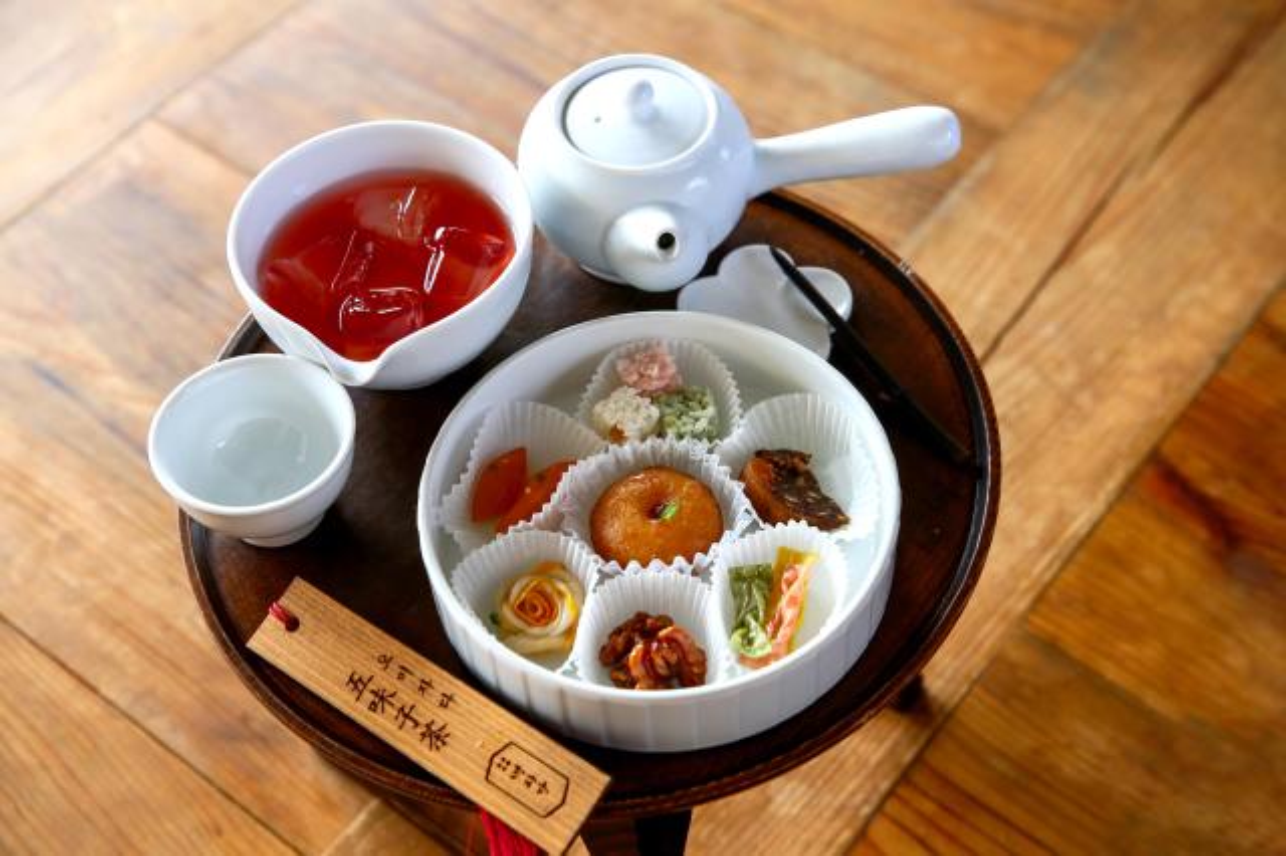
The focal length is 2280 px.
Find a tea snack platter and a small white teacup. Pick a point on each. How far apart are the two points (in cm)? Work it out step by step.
Tea snack platter: pixel (555, 302), depth ~ 90.7 cm
Small white teacup: pixel (256, 447), depth ~ 85.4 cm
Offset across the image ~ 12.4 cm
Depth offset = 90.7 - 85.4 = 5.3 cm
Straight-line distance = sqrt(offset across the image**2 + depth offset**2) = sqrt(12.4**2 + 5.3**2) = 13.5 cm
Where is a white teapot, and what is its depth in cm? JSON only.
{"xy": [684, 163], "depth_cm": 84.4}
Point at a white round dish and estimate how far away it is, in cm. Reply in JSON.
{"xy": [666, 706], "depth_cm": 76.5}
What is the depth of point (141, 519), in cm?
113.0
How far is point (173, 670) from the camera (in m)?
1.07
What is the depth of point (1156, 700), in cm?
104.8
